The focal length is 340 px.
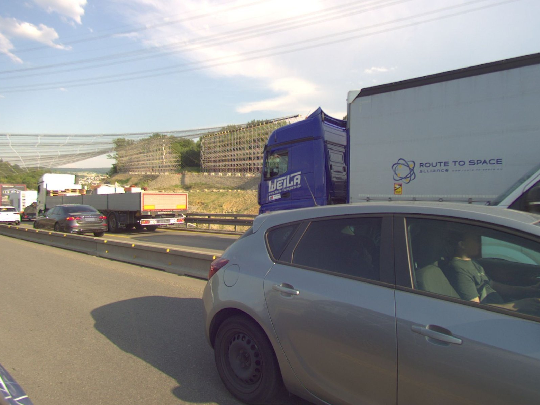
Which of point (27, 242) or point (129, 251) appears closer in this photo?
point (129, 251)

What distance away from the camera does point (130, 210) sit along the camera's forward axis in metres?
15.6

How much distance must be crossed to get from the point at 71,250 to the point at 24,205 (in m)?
25.7

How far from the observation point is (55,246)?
1141cm

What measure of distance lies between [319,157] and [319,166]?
23cm

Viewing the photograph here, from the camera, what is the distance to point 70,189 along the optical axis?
25084 millimetres

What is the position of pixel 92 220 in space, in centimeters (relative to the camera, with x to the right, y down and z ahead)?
(-733, 73, 1375)

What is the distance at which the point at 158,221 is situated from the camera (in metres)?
15.8

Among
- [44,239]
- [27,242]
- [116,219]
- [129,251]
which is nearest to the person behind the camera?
[129,251]

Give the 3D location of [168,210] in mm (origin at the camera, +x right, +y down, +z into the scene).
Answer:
(-4878, 352, 16175)

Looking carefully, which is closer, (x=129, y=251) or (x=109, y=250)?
(x=129, y=251)

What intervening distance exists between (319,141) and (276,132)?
1546 millimetres

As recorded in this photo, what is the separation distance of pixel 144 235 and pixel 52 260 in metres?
7.27

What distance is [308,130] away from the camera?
8.98m

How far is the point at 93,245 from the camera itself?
967 centimetres

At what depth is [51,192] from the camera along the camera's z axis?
923 inches

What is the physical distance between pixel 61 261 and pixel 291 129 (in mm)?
6939

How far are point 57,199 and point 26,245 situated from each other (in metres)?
11.2

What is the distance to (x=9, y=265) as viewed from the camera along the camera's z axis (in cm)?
812

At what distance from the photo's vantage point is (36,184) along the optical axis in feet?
82.8

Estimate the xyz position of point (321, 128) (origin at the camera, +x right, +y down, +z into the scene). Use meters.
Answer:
(1.33, -1.87, 8.73)

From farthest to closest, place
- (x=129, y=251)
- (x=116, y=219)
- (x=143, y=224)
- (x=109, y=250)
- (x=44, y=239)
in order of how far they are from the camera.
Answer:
1. (x=143, y=224)
2. (x=116, y=219)
3. (x=44, y=239)
4. (x=109, y=250)
5. (x=129, y=251)
